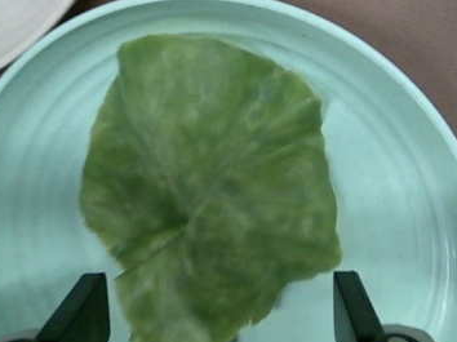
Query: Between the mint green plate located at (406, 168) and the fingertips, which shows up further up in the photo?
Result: the mint green plate located at (406, 168)
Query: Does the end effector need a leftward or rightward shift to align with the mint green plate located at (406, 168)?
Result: right
